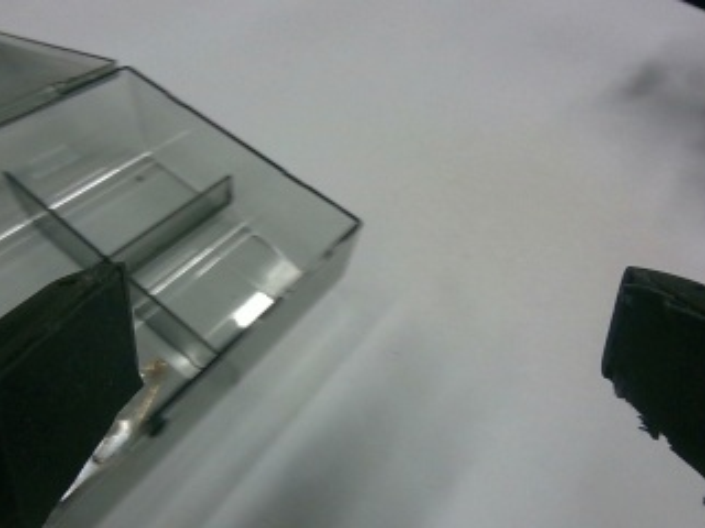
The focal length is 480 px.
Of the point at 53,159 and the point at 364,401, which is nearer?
the point at 364,401

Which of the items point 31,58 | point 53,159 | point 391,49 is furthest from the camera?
point 391,49

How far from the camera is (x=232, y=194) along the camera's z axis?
0.20 metres

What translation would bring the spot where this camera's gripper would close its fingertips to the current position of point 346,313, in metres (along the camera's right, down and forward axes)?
(-0.005, 0.013, 0.081)

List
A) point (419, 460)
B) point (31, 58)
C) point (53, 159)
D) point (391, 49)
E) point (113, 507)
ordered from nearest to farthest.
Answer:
1. point (113, 507)
2. point (419, 460)
3. point (53, 159)
4. point (31, 58)
5. point (391, 49)

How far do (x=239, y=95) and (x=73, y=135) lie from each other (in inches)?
3.76

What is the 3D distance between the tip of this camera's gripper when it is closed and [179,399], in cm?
5.5

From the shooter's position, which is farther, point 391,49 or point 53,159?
point 391,49

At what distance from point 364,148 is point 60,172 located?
0.15m

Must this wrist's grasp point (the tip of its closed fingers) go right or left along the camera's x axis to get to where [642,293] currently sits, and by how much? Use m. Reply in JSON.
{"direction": "right", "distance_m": 0.042}

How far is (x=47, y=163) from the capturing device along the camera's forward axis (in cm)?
19.5

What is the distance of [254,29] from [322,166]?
12.8 cm

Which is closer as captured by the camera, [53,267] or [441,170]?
[53,267]

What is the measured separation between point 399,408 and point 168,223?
11.1 cm

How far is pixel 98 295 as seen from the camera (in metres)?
0.07

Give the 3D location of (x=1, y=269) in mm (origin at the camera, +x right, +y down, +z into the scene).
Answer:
(-134, 2, 174)

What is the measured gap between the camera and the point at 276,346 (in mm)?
180

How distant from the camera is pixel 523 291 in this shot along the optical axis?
8.76 inches

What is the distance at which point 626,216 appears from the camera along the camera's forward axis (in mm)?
270

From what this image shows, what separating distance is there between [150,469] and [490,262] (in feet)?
0.54

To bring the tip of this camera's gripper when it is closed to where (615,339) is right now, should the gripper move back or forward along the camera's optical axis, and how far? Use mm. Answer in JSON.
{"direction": "back", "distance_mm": 31}

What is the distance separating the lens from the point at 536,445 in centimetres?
18.0

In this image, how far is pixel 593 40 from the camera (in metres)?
0.40

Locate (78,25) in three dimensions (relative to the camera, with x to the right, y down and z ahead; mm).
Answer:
(-162, -141, 271)

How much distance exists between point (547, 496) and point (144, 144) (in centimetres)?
22.1

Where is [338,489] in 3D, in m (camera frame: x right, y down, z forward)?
(-0.005, 0.074, 0.155)

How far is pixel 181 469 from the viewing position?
147mm
